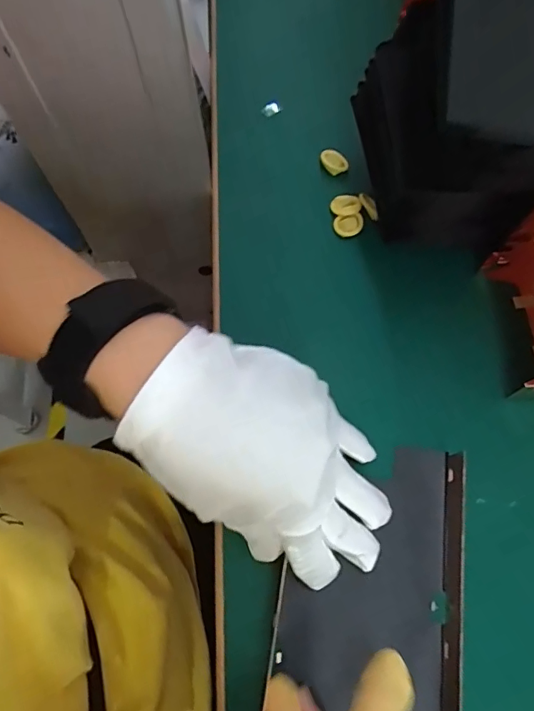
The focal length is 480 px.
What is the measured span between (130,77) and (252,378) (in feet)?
0.673

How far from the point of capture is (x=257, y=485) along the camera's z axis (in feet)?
0.599

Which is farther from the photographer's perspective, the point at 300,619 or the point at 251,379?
the point at 300,619

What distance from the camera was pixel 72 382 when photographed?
0.643 feet

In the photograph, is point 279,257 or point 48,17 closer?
point 48,17

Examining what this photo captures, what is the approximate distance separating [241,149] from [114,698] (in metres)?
0.374

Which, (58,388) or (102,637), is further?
(102,637)

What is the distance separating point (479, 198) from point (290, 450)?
0.163m

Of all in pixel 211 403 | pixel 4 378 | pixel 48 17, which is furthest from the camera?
pixel 4 378

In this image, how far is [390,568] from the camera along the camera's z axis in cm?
24.6

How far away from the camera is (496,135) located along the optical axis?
0.203 m

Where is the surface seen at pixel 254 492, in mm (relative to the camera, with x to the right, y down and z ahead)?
(-5, 52, 183)

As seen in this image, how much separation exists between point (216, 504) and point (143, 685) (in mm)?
161

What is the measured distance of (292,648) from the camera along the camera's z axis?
0.757 ft

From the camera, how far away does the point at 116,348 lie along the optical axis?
0.647ft

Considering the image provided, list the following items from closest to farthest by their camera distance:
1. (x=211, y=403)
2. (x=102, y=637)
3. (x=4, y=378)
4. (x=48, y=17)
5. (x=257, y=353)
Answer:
1. (x=211, y=403)
2. (x=257, y=353)
3. (x=48, y=17)
4. (x=102, y=637)
5. (x=4, y=378)

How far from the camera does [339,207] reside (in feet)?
1.049

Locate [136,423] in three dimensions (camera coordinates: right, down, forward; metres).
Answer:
(-0.050, 0.026, 0.184)

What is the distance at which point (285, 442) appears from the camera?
0.616 feet

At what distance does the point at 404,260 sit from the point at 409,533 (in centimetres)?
17.0

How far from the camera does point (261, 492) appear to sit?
0.183m

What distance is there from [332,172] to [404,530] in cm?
23.5

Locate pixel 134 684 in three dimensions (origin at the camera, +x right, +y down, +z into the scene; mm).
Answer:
(-76, 190, 278)
